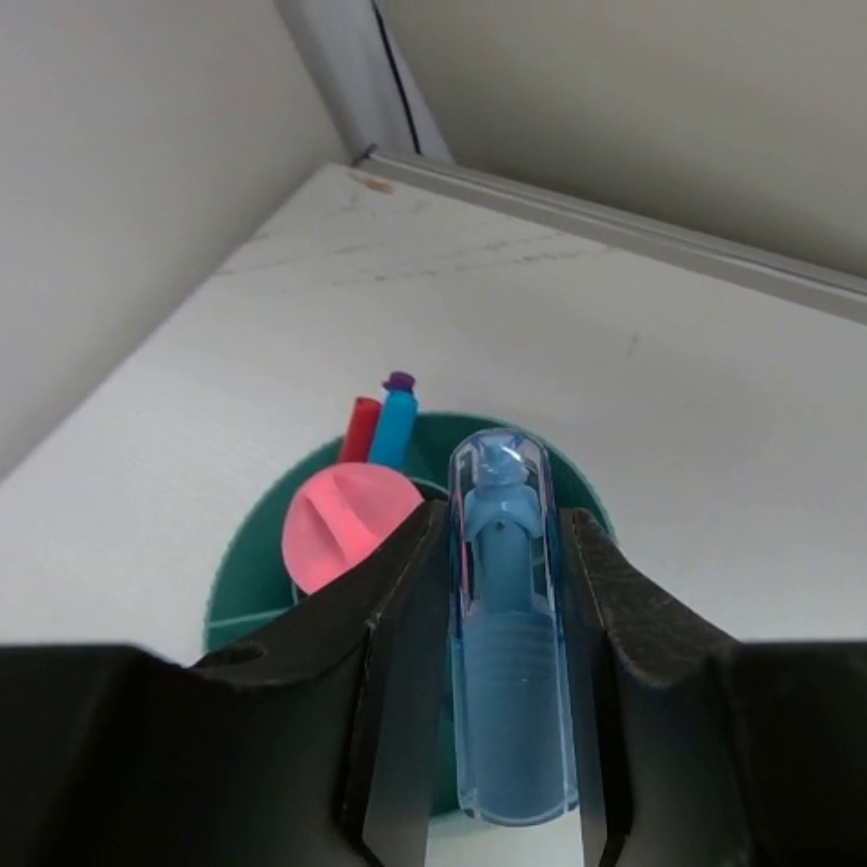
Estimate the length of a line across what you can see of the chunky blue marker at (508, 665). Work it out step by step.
Real size ≈ 7.5 cm
Opposite edges: (492, 430), (520, 823)
Apparent size = √((520 − 492)² + (823 − 430)²) = 394 px
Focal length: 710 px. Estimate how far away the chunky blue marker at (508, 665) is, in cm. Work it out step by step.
Depth = focal length × real size / apparent size = 710 × 7.5 / 394 = 13.5 cm
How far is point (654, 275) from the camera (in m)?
0.43
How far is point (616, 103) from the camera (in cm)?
46.4
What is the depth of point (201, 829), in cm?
4.3
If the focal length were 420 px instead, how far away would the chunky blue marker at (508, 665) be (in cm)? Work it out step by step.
Depth = focal length × real size / apparent size = 420 × 7.5 / 394 = 8.0 cm
